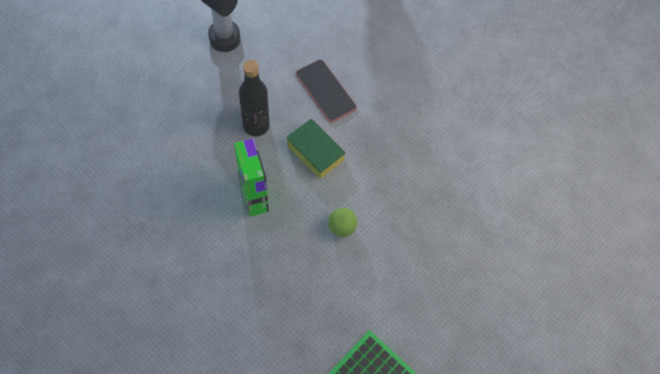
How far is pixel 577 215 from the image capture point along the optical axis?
159.3 cm

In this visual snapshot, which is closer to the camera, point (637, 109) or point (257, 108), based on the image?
point (257, 108)

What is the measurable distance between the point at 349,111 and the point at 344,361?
0.566 meters

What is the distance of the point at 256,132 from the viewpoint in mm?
1624

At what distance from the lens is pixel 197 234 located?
60.47 inches

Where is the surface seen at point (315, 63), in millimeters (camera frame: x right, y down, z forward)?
(-34, -288, 1719)

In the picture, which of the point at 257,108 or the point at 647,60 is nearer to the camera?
the point at 257,108

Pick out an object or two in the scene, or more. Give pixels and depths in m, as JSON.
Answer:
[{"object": "sponge", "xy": [315, 148], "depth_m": 1.594}, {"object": "box", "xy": [251, 177], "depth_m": 1.399}]

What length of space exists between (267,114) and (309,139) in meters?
0.106

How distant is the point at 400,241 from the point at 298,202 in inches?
9.14

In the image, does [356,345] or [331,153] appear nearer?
[356,345]

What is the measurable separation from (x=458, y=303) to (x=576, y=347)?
246 mm

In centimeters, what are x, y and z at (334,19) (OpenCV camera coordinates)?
(1.0, -40.7, 178.5)

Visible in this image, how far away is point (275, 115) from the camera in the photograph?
1.665 m

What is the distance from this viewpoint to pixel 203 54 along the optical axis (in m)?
1.725

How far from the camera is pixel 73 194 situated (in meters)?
1.562

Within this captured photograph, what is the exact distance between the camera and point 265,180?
142.1 centimetres

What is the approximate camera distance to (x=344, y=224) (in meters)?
1.502
